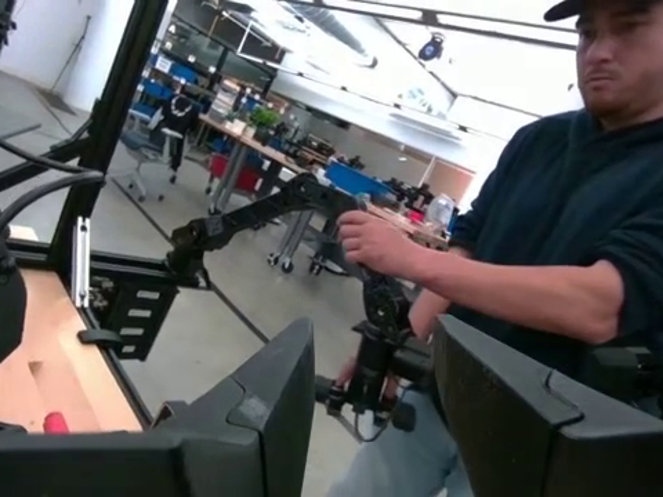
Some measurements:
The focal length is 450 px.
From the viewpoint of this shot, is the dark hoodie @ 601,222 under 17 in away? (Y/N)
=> N.
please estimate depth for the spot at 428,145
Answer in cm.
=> Around 539.1 cm.
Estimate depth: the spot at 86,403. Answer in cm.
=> Around 49.7 cm.
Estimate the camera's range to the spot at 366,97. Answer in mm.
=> Around 5485 mm.
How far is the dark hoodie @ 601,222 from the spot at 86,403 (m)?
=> Around 0.670 m.
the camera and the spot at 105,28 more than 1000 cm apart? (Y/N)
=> N.
